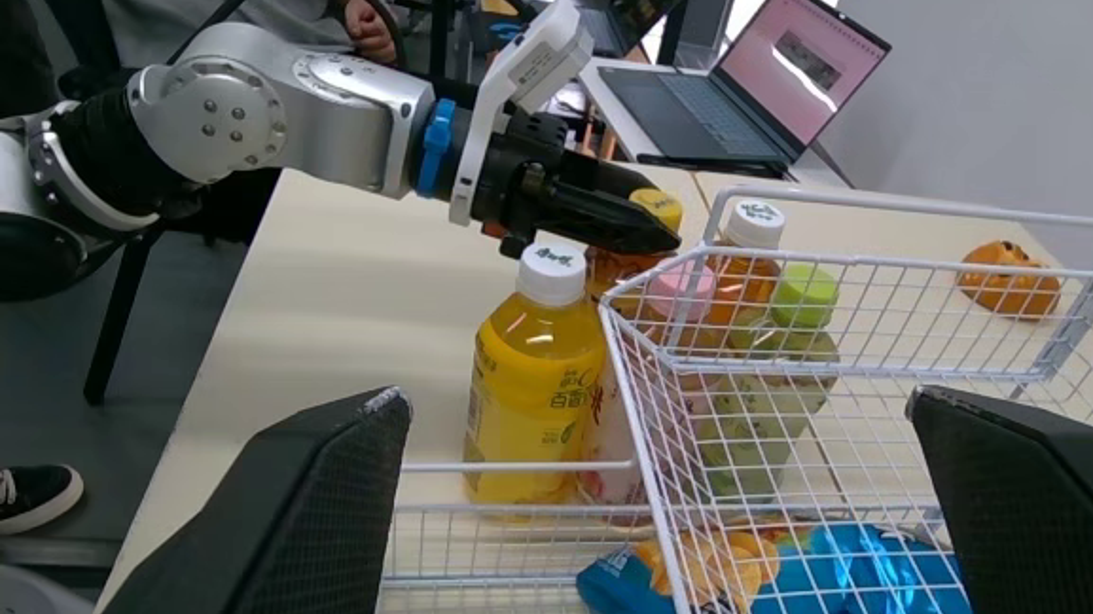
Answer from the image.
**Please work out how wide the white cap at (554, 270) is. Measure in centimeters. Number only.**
2.7

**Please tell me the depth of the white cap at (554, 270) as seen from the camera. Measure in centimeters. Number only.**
31.0

